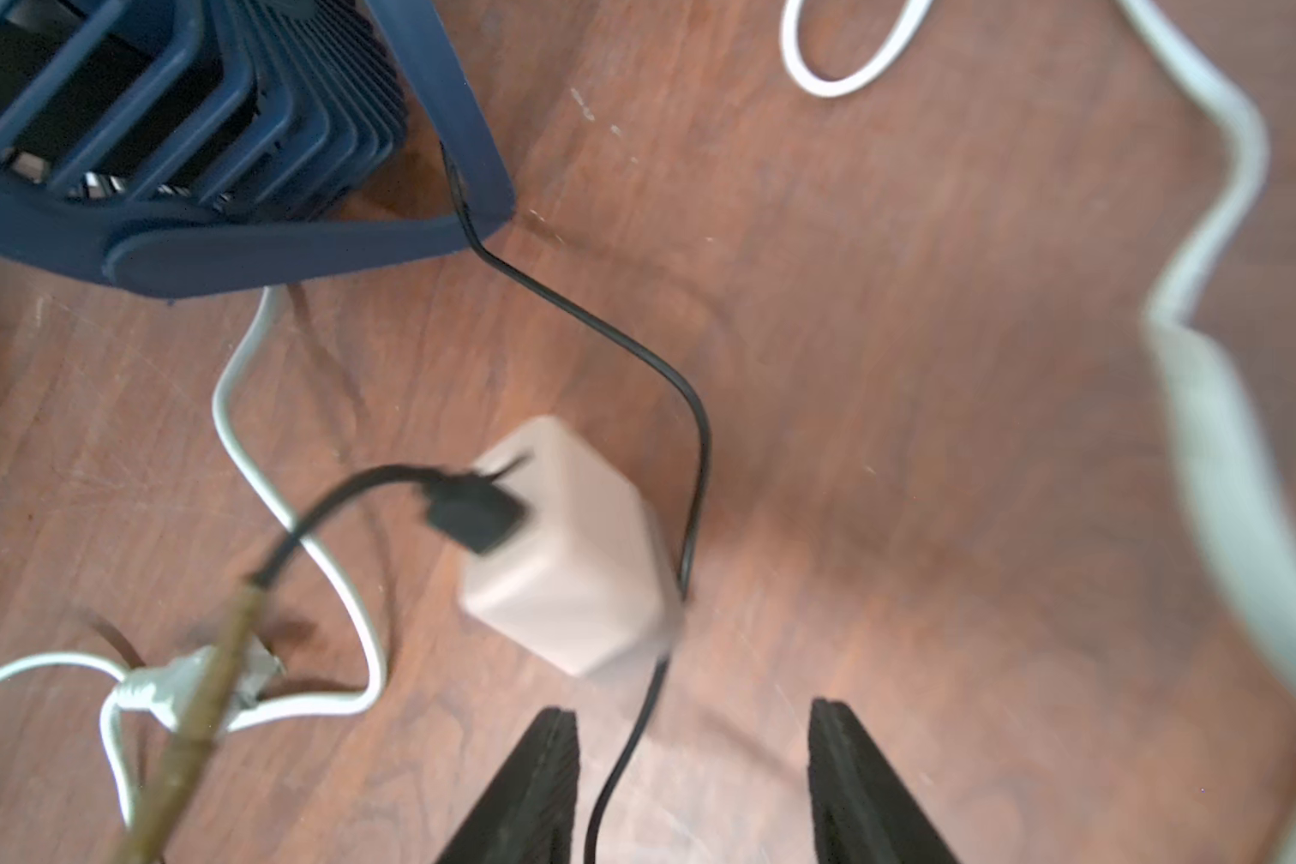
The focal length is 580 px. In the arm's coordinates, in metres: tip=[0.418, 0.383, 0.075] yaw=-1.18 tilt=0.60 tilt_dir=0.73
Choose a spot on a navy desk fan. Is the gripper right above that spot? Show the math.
Navy desk fan: pixel (126, 87)
Spot straight below the gripper: (759, 646)
Error right in the image ≈ -0.113 m
Error up in the image ≈ 0.111 m
Image right, in the arm's axes = (cos(yaw), sin(yaw)) = (cos(-1.18), sin(-1.18)) = (0.381, -0.925)
Image up, in the arm's axes = (-sin(yaw), cos(yaw)) = (0.925, 0.381)
Move = error right × image right + error up × image up = -0.113 × (0.381, -0.925) + 0.111 × (0.925, 0.381) = (0.060, 0.147) m
Goal = tip + move = (0.418, 0.383) + (0.060, 0.147) = (0.478, 0.530) m
Length of the move = √(0.060² + 0.147²) = 0.159 m
Lined up (within 0.02 m)? 0.159 ≥ 0.02, so no
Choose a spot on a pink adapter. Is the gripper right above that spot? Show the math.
Pink adapter: pixel (567, 549)
Spot straight below the gripper: (759, 646)
Error right in the image ≈ -0.027 m
Error up in the image ≈ 0.029 m
Image right, in the arm's axes = (cos(yaw), sin(yaw)) = (cos(-1.18), sin(-1.18)) = (0.381, -0.925)
Image up, in the arm's axes = (-sin(yaw), cos(yaw)) = (0.925, 0.381)
Move = error right × image right + error up × image up = -0.027 × (0.381, -0.925) + 0.029 × (0.925, 0.381) = (0.017, 0.036) m
Goal = tip + move = (0.418, 0.383) + (0.017, 0.036) = (0.435, 0.419) m
Length of the move = √(0.017² + 0.036²) = 0.040 m
Lined up (within 0.02 m)? 0.040 ≥ 0.02, so no
